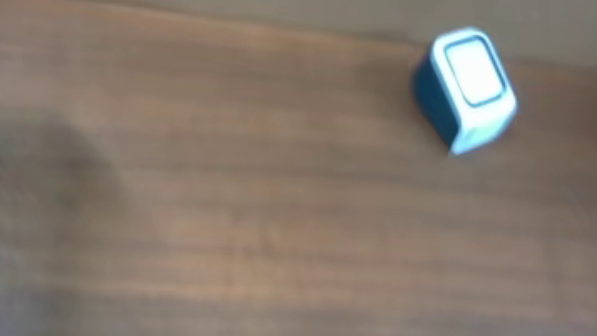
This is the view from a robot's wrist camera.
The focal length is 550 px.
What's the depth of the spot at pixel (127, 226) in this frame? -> 20.9 in
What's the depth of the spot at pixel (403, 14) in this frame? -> 28.8 in
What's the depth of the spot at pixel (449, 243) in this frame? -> 24.3 in
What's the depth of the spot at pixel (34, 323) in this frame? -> 17.9 in
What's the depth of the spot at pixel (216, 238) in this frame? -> 21.6 in
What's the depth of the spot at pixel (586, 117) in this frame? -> 30.9 in
